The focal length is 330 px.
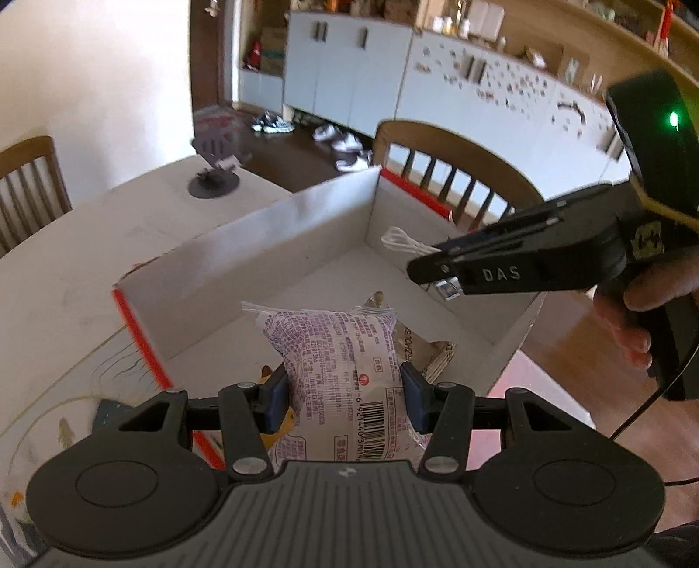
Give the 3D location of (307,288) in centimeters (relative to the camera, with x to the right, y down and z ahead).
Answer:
(-4.2, -0.4, 34.6)

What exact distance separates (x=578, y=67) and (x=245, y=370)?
198.5cm

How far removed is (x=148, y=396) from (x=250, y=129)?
2.533m

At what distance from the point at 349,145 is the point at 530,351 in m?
1.701

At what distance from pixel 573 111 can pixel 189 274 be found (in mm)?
1743

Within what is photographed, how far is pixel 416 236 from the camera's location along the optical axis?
33.6 cm

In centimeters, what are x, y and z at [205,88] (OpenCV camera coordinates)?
(-127.9, -184.0, 234.1)

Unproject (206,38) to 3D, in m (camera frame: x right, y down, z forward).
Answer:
(-1.201, -2.172, 1.991)

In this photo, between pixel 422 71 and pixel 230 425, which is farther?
pixel 422 71

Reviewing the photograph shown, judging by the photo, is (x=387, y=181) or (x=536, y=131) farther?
(x=536, y=131)

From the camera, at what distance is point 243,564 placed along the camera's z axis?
0.112 ft

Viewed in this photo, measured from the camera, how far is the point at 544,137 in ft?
4.306

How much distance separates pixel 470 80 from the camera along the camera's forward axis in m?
1.374

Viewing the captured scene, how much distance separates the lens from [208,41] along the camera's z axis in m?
2.017

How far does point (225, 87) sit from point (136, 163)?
205.3 centimetres

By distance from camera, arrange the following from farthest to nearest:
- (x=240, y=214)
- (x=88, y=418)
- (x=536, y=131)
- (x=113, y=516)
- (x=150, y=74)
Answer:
(x=536, y=131) → (x=150, y=74) → (x=240, y=214) → (x=88, y=418) → (x=113, y=516)

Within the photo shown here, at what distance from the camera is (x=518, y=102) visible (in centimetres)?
128.8

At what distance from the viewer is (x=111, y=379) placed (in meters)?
0.242

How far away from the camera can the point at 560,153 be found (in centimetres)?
130.0

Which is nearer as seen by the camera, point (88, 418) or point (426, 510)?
point (426, 510)

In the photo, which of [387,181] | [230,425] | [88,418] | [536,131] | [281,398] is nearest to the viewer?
[230,425]

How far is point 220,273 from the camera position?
10.11 inches

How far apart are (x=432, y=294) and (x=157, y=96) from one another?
3.801 feet
